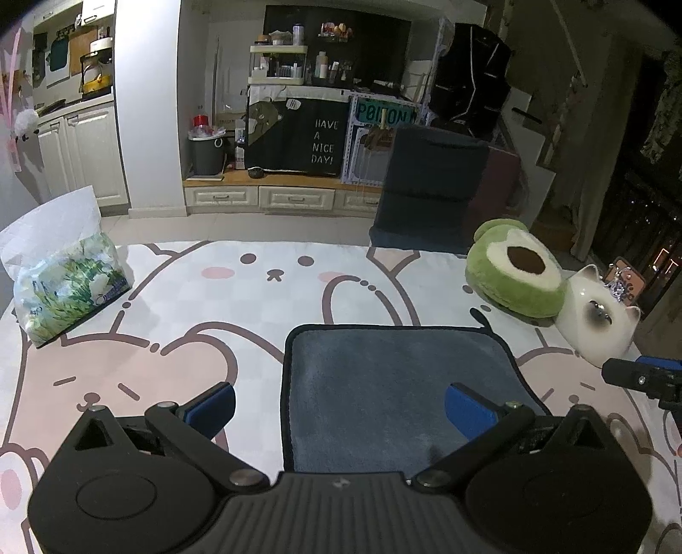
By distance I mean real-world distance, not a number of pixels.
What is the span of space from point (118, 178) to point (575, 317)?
2.404m

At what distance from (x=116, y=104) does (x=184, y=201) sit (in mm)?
847

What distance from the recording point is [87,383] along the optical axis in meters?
0.274

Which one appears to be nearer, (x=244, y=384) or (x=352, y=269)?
(x=244, y=384)

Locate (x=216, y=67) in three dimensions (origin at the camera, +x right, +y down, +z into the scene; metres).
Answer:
(-0.823, -1.630, 1.552)

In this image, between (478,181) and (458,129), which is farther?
(458,129)

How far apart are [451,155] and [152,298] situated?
3.389 ft

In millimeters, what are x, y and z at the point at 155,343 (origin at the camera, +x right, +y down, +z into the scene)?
(-219, 39, 332)

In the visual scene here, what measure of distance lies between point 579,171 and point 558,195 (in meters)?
0.353

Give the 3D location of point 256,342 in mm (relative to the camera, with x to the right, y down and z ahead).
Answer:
(-95, 36, 358)

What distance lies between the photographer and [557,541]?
1.32 inches

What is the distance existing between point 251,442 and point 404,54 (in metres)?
2.332

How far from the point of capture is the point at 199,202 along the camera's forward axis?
185.8 centimetres

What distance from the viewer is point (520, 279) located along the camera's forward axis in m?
0.405

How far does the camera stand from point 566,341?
430 millimetres

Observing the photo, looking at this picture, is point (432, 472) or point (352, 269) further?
point (352, 269)

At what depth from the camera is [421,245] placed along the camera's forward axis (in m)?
1.156

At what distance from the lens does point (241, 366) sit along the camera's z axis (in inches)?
13.08

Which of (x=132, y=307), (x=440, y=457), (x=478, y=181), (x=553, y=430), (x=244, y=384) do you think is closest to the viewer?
(x=553, y=430)

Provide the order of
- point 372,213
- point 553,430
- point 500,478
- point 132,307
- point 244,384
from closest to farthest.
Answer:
point 500,478 → point 553,430 → point 244,384 → point 132,307 → point 372,213

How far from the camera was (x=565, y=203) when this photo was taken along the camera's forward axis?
2359 millimetres

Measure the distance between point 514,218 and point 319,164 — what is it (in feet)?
4.955

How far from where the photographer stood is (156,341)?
335mm
